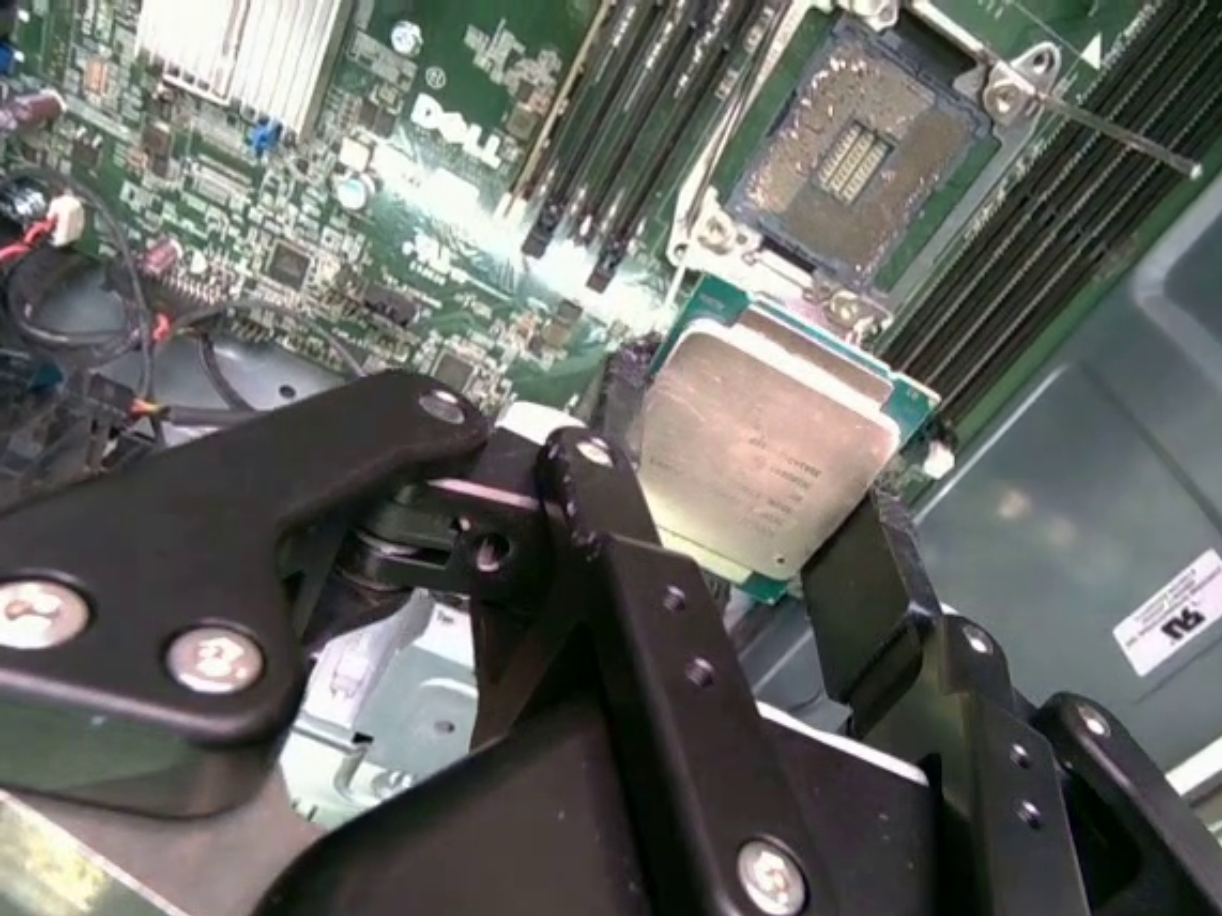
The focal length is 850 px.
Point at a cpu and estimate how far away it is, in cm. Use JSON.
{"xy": [767, 446], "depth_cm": 14.7}
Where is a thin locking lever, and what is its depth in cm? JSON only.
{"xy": [1116, 125], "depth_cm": 23.0}
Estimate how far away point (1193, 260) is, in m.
0.241
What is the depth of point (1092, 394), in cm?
25.0
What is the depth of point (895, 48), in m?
0.221
